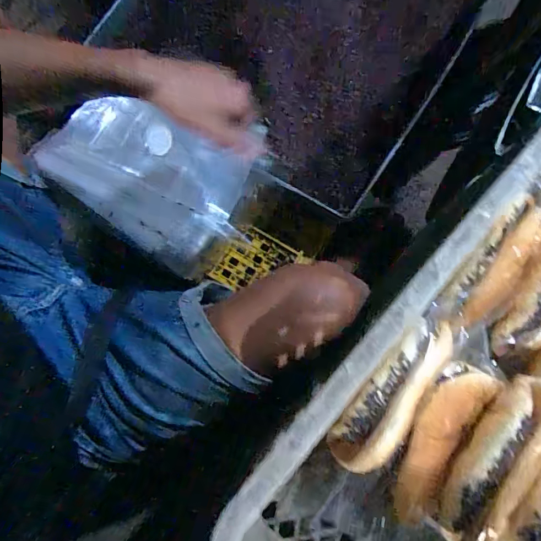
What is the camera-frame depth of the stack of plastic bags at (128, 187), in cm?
55.8
